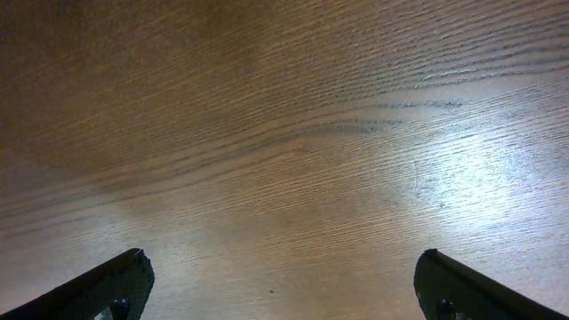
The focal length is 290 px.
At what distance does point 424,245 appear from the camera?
224 mm

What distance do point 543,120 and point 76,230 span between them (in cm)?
35.6

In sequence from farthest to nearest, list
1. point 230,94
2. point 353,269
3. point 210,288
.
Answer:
point 210,288 > point 353,269 > point 230,94

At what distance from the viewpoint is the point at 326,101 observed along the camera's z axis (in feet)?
0.58

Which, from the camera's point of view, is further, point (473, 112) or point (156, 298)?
point (156, 298)

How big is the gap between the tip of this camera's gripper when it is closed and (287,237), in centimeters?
14.0

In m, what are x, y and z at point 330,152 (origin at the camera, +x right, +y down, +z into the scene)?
(0.032, -0.004, 0.193)

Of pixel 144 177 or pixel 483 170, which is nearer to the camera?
pixel 483 170

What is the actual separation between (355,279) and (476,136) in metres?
0.15

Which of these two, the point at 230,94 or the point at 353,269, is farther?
the point at 353,269

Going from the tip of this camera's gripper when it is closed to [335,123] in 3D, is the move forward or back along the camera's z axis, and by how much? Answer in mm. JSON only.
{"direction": "forward", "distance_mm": 89}

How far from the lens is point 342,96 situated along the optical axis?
6.89 inches

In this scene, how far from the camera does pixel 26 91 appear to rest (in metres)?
0.19

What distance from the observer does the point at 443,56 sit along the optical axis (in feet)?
0.52

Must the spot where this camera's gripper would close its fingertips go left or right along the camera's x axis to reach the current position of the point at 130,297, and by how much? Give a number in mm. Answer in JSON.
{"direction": "left", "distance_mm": 45}

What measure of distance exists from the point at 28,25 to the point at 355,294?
308mm

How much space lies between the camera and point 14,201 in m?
0.24

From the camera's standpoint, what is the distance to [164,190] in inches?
8.66

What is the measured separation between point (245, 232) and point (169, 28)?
0.507 feet

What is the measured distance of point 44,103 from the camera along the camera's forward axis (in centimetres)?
19.4

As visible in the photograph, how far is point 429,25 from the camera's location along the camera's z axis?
0.15 metres

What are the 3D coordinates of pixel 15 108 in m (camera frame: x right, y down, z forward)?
(-0.185, -0.035, 0.199)

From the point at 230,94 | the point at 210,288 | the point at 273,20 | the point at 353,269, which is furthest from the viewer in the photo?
the point at 210,288

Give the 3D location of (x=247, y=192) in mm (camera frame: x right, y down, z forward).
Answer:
(-25, 25, 214)

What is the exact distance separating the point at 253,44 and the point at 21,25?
0.14 metres

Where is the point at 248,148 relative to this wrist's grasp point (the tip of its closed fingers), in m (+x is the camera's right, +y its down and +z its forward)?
(-0.023, -0.042, 0.102)

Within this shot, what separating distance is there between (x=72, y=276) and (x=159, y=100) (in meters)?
0.22
